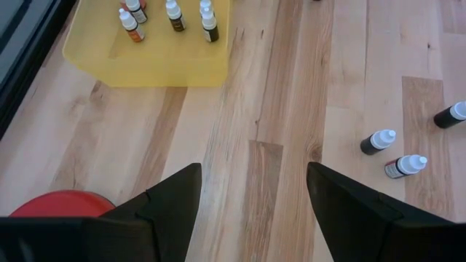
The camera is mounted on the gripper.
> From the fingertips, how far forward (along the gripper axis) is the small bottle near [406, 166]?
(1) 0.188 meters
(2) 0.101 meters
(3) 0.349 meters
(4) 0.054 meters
2
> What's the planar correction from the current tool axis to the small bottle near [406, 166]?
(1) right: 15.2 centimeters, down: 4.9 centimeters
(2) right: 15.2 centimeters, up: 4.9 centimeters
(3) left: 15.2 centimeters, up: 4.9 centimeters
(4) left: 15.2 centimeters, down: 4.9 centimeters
1
